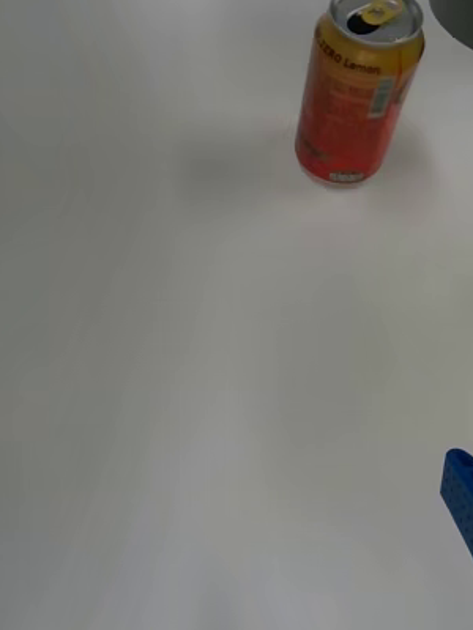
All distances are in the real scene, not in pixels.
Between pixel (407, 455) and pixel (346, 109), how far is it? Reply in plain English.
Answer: The estimated distance from pixel (407, 455) to pixel (346, 109) is 210mm.
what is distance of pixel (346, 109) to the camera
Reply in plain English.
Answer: Along the camera's viewing axis, pixel (346, 109) is 377mm out.
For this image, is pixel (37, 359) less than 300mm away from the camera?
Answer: nope
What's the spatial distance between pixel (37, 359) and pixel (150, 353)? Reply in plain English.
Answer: Taking depth into account, pixel (37, 359) and pixel (150, 353) are 68mm apart.
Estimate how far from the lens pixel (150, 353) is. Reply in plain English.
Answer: By my estimate, pixel (150, 353) is 379mm from the camera.
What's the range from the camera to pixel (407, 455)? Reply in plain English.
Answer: Looking through the camera, pixel (407, 455) is about 362mm away.
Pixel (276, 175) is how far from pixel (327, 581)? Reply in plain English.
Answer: A straight line from pixel (327, 581) to pixel (276, 175) would be 271mm long.
